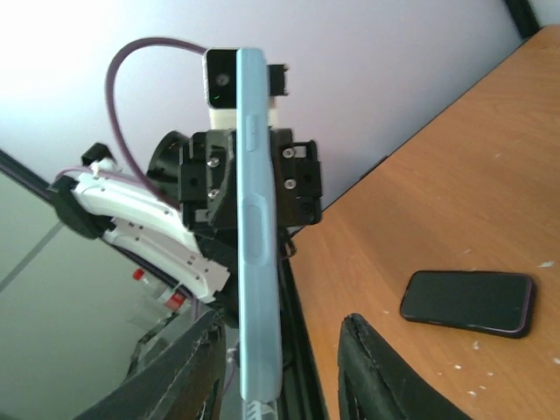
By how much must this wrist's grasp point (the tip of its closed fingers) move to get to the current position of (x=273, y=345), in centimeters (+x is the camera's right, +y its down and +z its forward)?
(-0.3, 0.8, 0.5)

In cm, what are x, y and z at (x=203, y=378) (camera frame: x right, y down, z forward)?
(-1.6, 3.5, 7.0)

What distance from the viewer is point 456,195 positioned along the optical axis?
0.55 metres

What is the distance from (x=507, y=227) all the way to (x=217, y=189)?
0.41 metres

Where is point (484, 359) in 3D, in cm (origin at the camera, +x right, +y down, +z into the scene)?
(21.9, 16.1, 36.2)

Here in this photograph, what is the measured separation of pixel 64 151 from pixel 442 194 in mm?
767

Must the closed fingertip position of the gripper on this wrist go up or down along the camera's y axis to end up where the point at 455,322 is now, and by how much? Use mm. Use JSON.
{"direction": "down", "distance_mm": 101}

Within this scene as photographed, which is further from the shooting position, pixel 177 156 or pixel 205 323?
pixel 177 156

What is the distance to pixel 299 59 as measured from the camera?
2.381 ft

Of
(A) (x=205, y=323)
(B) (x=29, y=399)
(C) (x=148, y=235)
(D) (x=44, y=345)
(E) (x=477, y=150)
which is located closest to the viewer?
(A) (x=205, y=323)

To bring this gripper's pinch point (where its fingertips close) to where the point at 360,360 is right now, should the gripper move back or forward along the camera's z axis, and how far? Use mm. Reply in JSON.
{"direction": "back", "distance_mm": 24}

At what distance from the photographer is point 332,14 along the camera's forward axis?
0.69 m

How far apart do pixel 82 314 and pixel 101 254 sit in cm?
24.8

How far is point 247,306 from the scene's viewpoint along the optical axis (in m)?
0.10

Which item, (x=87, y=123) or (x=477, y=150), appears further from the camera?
(x=87, y=123)

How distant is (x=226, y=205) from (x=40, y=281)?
1.12 m

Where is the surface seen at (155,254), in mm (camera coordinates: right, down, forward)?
(-186, 68, 511)

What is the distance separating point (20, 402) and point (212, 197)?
60.43 inches

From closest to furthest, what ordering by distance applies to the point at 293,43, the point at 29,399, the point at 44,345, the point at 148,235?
1. the point at 148,235
2. the point at 293,43
3. the point at 44,345
4. the point at 29,399

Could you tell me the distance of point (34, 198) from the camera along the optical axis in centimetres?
93.5

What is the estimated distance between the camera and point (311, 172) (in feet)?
0.81

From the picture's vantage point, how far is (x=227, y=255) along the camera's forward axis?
0.37 m

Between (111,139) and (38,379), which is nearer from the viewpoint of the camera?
(111,139)

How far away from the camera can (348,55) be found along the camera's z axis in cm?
73.4

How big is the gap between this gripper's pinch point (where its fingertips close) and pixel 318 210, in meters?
0.15

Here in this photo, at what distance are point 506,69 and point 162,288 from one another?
0.95 metres

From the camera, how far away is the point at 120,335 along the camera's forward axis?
44.97 inches
